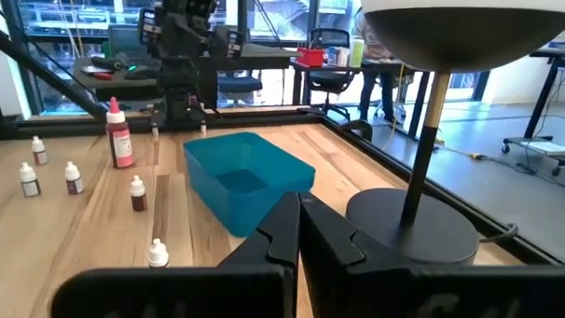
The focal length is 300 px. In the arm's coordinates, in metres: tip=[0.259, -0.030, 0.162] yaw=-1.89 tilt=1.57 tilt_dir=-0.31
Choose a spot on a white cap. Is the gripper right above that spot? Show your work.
White cap: pixel (158, 253)
Where the gripper would land: below the picture
Gap right in the picture ≈ -0.117 m
Gap up in the picture ≈ 0.133 m
Picture right, in the arm's axes = (cos(yaw), sin(yaw)) = (cos(-1.89), sin(-1.89)) = (-0.314, -0.949)
Picture up, in the arm's axes = (-sin(yaw), cos(yaw)) = (0.949, -0.314)
Move = gap right · picture right + gap up · picture up = -0.117 · (-0.314, -0.949) + 0.133 · (0.949, -0.314) = (0.163, 0.069) m
Goal = tip + move = (0.259, -0.030) + (0.163, 0.069) = (0.422, 0.039) m
Distance to move = √(0.163² + 0.069²) = 0.177 m
Lined up (within 0.02 m)? 0.177 ≥ 0.02, so no
